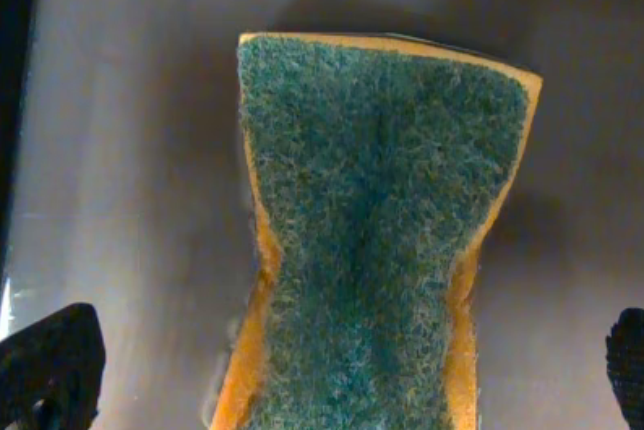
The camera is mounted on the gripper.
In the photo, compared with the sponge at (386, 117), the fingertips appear lower.
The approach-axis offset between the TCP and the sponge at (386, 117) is 9 millimetres.
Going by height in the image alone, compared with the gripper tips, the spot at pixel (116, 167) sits higher.
